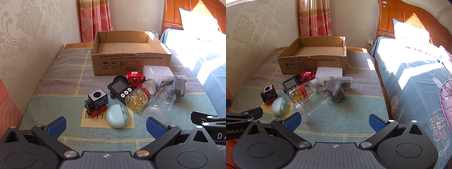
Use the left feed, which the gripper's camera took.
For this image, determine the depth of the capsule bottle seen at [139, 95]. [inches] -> Its depth is about 10.8 in.
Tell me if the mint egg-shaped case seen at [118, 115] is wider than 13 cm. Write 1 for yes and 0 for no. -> 0
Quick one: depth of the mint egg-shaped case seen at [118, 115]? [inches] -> 10.1 in, roughly.
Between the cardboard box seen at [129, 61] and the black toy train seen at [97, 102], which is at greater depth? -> The more distant is the cardboard box.
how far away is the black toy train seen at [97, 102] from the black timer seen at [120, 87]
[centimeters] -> They're about 9.1 cm apart.
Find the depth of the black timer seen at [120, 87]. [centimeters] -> Around 32.5 cm.
